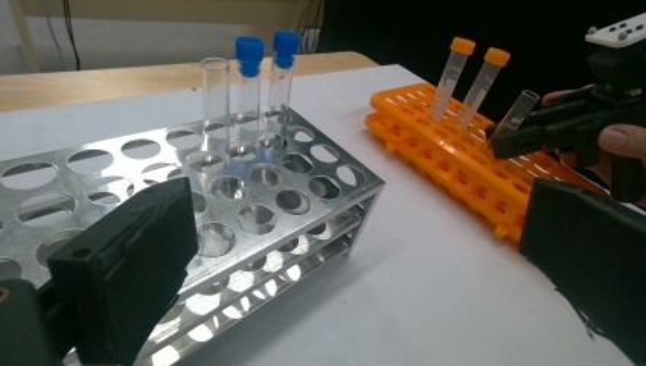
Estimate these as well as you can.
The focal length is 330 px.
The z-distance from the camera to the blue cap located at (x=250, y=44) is 18 centimetres.
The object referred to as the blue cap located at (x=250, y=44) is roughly 2 centimetres long.
